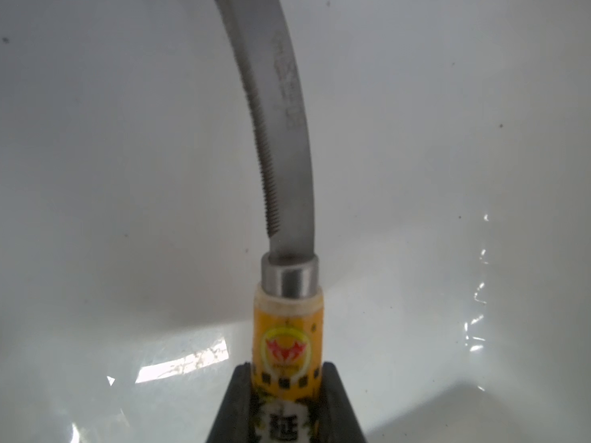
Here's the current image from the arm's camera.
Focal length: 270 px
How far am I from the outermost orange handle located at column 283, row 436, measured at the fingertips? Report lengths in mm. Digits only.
29

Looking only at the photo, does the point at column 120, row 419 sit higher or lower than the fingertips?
lower

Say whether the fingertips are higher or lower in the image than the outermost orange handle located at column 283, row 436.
higher

